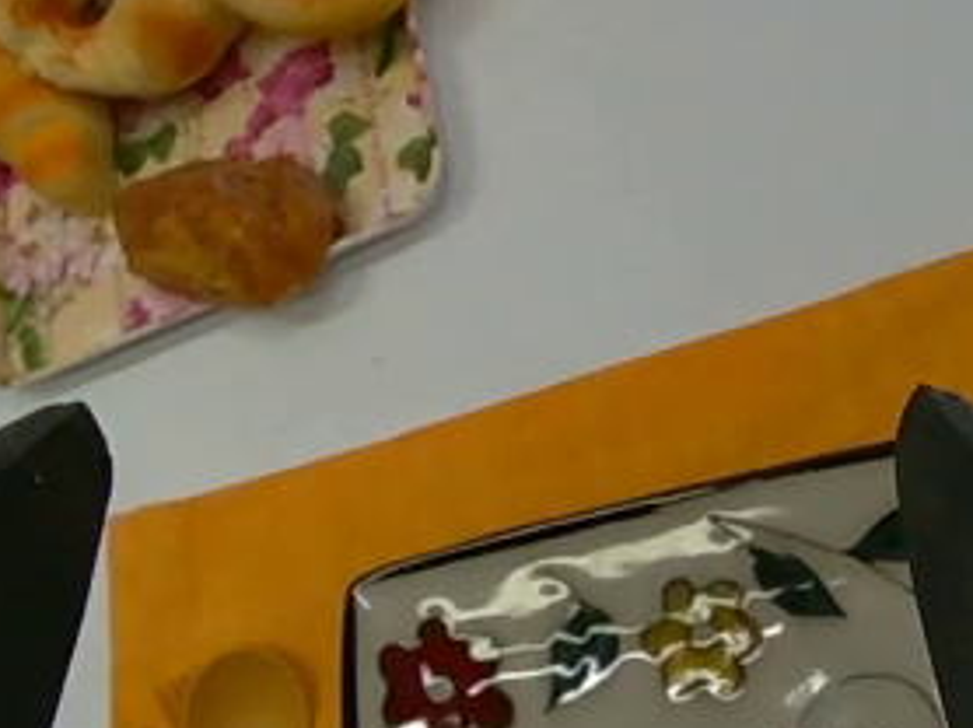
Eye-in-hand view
[request] From the camera's view, to catch the croissant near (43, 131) before it topples sideways into the brown pastry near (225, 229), put the support on its left or right side?
[reply] right
[request] Rotate the picture 270 degrees clockwise. Does the brown pastry end up above or below the croissant?
[reply] above
